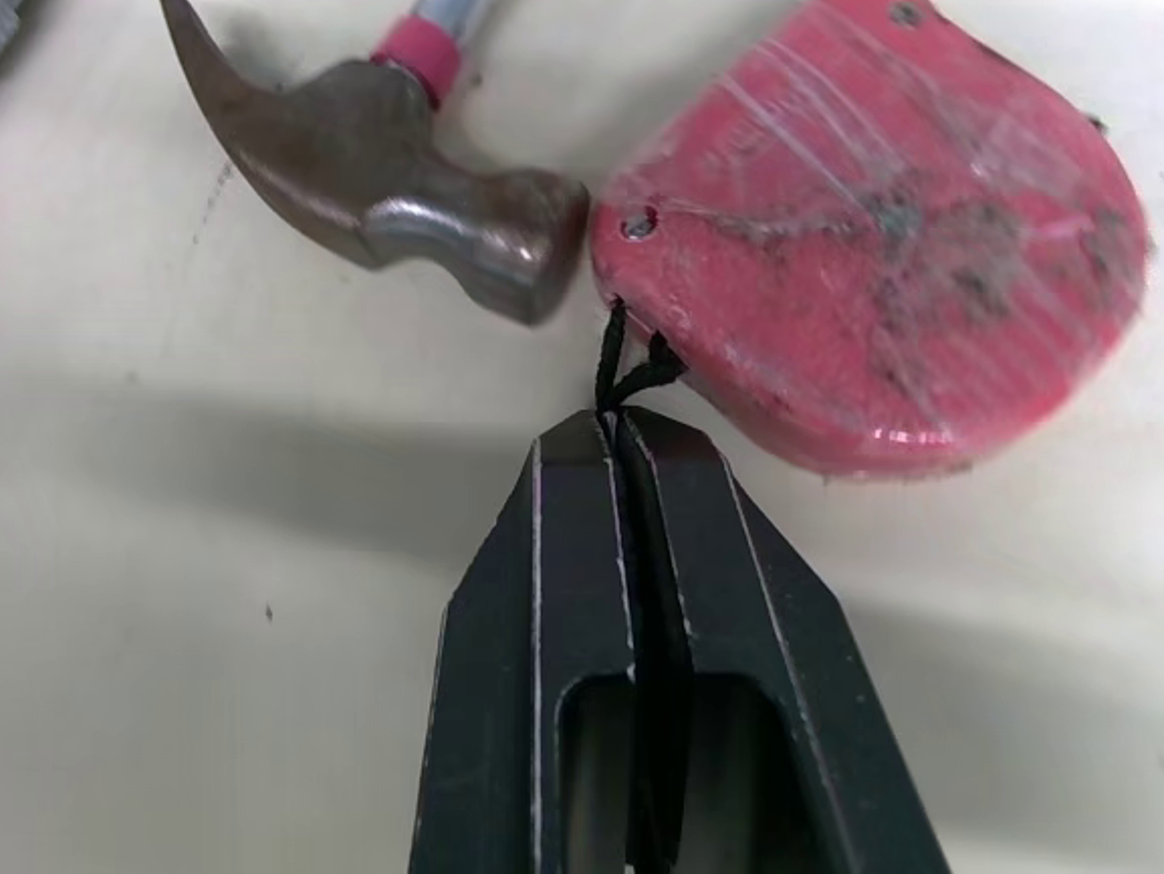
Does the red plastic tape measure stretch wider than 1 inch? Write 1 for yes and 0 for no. 1
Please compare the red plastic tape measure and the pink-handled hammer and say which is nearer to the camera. the red plastic tape measure
